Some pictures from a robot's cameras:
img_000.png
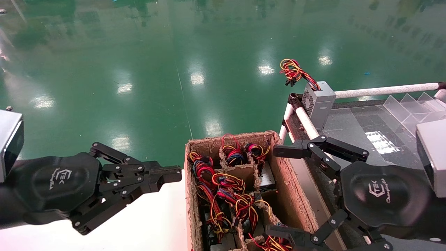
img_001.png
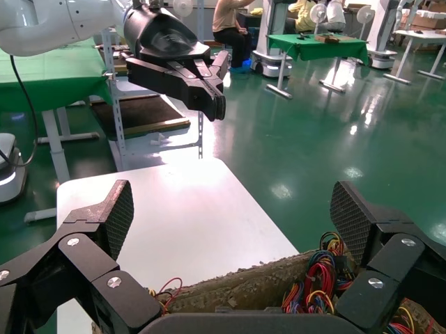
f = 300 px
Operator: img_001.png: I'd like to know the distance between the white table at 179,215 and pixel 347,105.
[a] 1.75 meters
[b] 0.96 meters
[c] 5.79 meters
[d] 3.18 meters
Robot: [d] 3.18 meters
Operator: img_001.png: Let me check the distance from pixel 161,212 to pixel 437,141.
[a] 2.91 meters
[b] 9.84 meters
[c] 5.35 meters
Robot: [a] 2.91 meters
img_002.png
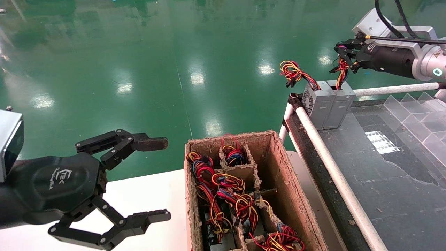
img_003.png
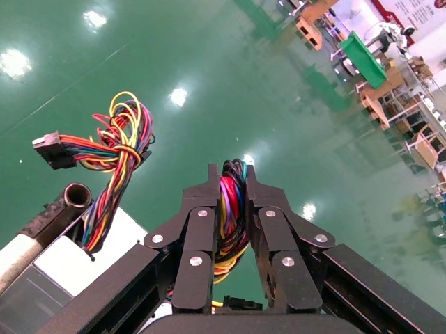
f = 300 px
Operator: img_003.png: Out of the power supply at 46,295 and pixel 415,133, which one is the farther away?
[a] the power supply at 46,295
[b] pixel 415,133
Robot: [b] pixel 415,133
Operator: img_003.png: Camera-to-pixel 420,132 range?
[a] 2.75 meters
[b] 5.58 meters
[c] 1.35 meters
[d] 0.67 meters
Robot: [b] 5.58 meters
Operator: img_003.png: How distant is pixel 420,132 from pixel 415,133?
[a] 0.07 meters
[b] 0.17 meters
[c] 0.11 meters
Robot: [c] 0.11 meters
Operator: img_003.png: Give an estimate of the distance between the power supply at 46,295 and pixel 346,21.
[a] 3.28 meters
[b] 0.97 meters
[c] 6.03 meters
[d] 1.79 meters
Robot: [c] 6.03 meters
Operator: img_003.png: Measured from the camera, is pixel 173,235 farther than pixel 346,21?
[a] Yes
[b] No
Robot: [b] No
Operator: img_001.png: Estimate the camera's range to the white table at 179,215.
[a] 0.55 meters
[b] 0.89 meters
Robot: [b] 0.89 meters
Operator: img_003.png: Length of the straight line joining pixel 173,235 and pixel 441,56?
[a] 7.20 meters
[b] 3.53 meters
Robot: [a] 7.20 meters
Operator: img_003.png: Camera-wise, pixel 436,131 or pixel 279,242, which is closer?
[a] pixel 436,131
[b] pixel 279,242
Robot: [b] pixel 279,242
